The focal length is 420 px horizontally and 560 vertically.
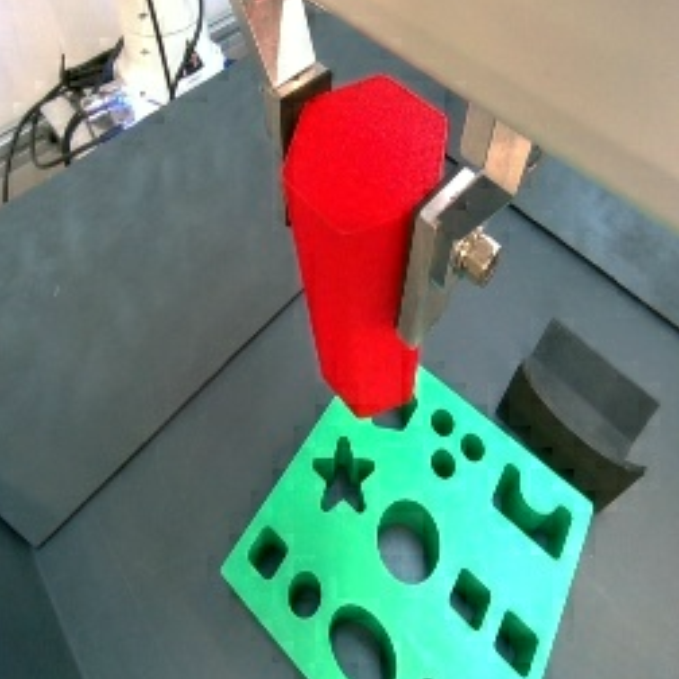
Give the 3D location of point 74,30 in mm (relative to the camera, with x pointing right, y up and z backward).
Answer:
(-421, 367, -654)

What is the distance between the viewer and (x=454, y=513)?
1.189ft

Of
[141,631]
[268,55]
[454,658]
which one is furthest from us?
[141,631]

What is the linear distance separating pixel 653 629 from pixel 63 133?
0.819m

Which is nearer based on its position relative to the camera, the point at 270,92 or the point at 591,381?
the point at 270,92

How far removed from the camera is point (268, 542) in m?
0.367

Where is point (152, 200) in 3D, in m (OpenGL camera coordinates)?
(-0.188, 0.105, -0.418)

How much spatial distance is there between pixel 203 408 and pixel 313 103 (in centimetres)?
36.9

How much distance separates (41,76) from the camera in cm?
64.6

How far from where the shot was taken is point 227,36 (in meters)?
0.816

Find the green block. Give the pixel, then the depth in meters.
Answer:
(400, 548), 0.389 meters

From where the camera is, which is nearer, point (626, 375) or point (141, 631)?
point (141, 631)

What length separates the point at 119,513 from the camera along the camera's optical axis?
0.401 meters

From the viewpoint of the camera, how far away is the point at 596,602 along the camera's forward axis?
37.9 cm

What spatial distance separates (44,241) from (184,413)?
0.180 metres

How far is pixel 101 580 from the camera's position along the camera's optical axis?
14.69 inches

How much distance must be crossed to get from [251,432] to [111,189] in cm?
22.5

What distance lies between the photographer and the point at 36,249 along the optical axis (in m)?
0.357
